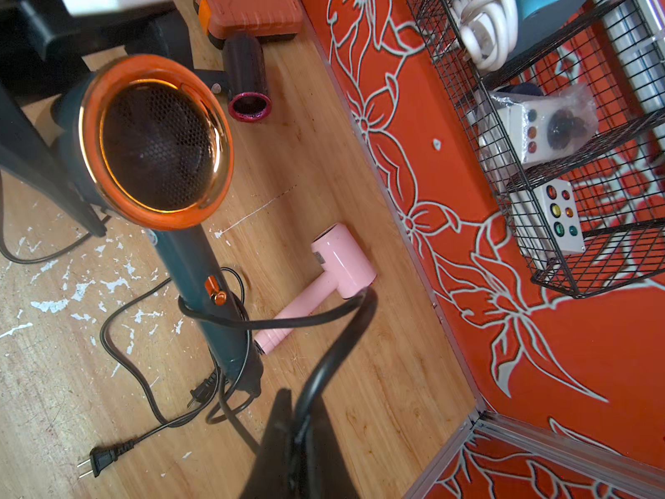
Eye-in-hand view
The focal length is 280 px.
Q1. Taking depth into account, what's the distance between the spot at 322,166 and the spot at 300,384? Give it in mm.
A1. Roughly 384 millimetres

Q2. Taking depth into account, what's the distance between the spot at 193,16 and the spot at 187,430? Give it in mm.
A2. Roughly 647 millimetres

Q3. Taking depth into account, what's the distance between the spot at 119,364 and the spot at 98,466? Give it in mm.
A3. Roughly 112 millimetres

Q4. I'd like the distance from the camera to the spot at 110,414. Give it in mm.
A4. Roughly 337 millimetres

